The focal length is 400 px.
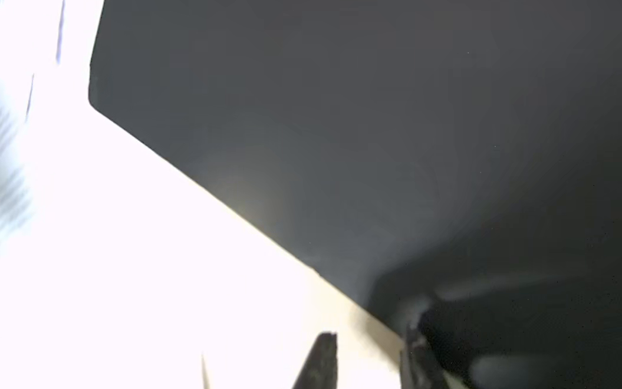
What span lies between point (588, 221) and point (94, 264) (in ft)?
0.631

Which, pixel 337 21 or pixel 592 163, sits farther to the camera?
pixel 337 21

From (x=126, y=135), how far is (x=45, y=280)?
0.097m

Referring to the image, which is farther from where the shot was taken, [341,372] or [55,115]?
[55,115]

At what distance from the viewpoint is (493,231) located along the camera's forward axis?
86 mm

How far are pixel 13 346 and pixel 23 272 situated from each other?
0.131 ft

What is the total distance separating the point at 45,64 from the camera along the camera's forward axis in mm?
216

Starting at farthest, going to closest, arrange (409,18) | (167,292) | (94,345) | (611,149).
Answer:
(94,345), (167,292), (409,18), (611,149)

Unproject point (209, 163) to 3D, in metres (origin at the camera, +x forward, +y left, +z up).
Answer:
(0.144, 0.033, 0.011)

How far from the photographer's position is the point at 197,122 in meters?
0.147

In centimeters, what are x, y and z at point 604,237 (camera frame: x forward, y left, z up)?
(7.2, -5.8, -0.8)

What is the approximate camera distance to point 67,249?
0.211m

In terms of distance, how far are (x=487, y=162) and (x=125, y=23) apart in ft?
0.505

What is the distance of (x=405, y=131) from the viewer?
9.6 centimetres

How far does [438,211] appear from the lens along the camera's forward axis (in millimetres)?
93

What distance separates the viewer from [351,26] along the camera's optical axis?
0.335 feet

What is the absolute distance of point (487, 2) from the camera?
80mm

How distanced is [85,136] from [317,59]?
0.132 m

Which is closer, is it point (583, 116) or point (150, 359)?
point (583, 116)

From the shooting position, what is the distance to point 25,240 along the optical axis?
23.9 cm

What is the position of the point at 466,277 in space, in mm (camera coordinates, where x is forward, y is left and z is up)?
(91, -36, -18)

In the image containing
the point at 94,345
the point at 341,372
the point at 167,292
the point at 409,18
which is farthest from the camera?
the point at 94,345

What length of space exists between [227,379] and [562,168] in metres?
0.122
